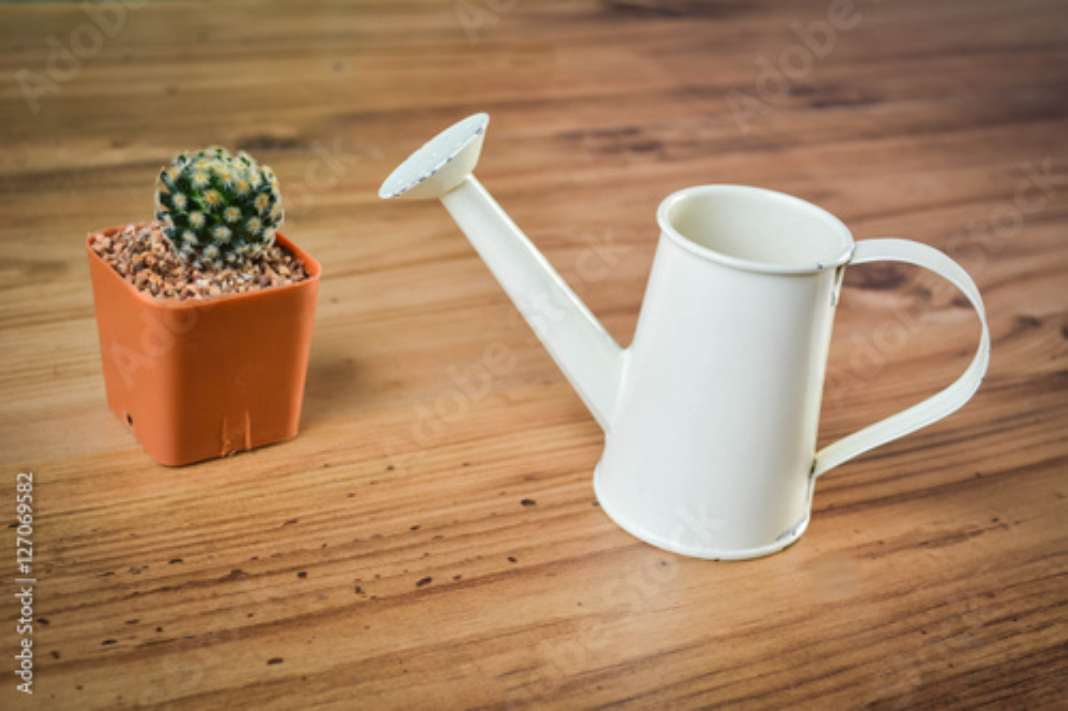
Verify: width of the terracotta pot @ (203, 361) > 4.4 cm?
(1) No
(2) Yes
(2) Yes
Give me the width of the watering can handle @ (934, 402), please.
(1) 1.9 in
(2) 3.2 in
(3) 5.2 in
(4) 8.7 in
(1) 1.9 in
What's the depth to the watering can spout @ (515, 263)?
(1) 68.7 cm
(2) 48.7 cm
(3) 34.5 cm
(2) 48.7 cm
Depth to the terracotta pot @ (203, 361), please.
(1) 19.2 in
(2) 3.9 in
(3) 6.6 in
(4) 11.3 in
(1) 19.2 in
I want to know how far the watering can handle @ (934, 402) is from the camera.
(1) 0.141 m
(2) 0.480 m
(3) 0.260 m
(2) 0.480 m
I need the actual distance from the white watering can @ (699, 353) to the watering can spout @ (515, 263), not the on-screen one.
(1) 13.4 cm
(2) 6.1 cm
(2) 6.1 cm
